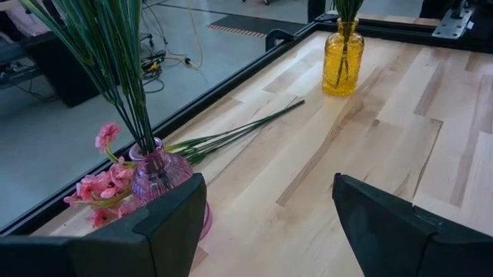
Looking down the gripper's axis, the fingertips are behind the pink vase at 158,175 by 4.1 in.
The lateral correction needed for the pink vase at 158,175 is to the left.
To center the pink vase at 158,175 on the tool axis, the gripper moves 3.6 in to the left and 2.0 in down.
